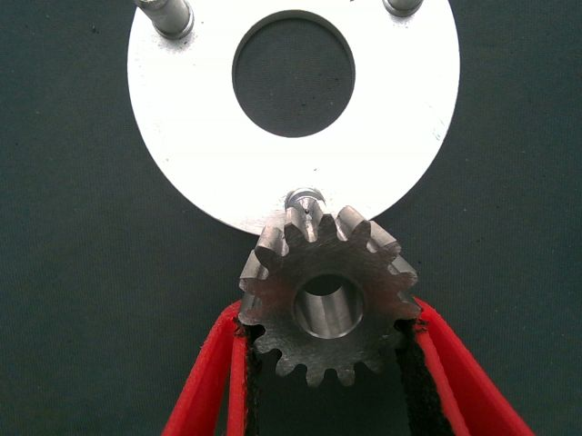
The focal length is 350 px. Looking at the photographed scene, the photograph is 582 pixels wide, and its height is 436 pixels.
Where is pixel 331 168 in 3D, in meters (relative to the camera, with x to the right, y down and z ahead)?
(0.016, -0.024, 0.149)

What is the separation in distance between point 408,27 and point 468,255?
0.103m

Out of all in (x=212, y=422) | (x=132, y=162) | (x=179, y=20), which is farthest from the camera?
(x=132, y=162)

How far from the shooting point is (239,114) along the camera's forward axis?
0.480ft

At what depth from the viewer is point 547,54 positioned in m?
0.150

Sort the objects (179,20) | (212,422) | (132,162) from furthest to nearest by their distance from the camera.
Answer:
(132,162) > (179,20) > (212,422)

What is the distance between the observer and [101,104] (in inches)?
5.98

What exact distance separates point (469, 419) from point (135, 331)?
148mm

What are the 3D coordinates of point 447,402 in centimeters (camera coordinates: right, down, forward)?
(2.8, 3.3, 6.4)

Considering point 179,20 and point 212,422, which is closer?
point 212,422

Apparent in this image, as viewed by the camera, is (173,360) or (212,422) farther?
(173,360)

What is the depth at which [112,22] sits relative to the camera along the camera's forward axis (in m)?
0.147

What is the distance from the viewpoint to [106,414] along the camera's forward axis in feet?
0.565

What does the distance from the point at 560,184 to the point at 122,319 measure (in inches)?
8.39

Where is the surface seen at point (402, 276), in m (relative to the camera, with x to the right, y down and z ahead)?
(0.024, 0.011, 0.077)

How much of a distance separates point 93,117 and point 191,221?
0.204ft

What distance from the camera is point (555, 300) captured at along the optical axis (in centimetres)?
16.6

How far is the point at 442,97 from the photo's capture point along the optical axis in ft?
0.477

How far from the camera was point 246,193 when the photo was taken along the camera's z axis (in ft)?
0.495

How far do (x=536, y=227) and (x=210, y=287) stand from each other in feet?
0.506

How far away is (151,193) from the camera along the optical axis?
0.157m

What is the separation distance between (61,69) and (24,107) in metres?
0.024

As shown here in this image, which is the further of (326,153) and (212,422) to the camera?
(326,153)
